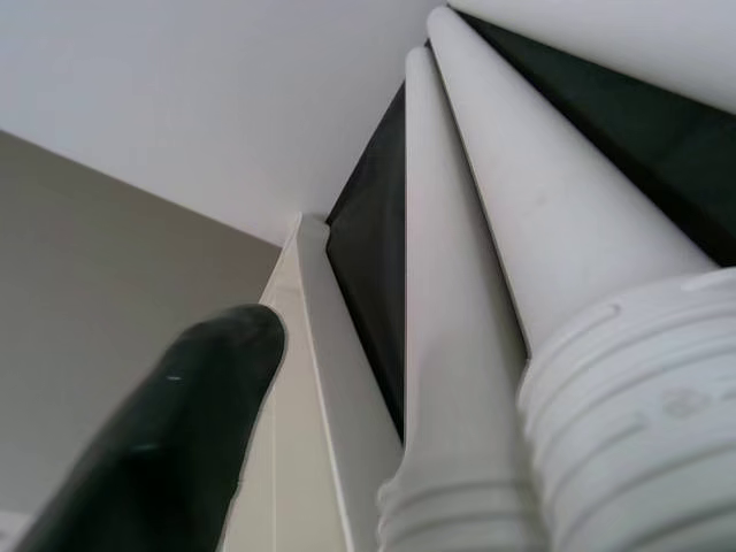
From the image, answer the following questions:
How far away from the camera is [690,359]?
0.200 ft

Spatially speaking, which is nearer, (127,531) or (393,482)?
(127,531)

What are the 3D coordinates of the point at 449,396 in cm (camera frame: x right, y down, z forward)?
(1.7, 2.7, 9.9)

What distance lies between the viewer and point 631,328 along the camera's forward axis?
0.253 feet

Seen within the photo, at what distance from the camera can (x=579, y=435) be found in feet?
0.22

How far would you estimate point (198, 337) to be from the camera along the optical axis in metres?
0.08

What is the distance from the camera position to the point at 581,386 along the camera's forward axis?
0.08 meters

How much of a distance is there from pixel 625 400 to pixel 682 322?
0.01 m

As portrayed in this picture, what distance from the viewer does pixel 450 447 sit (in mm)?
88

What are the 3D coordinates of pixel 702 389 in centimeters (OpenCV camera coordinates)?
(4.1, 1.5, 5.7)

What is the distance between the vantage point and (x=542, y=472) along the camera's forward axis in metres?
0.07

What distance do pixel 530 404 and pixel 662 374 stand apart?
24mm

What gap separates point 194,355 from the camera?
71 mm

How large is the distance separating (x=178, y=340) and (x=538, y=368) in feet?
0.20

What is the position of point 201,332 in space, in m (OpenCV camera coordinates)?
(-0.028, 0.011, 0.078)

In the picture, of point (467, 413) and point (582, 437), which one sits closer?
point (582, 437)

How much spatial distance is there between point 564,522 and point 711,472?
20 millimetres

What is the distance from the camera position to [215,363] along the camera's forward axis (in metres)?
0.07

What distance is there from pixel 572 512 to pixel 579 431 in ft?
0.04

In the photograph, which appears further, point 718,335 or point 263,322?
point 263,322
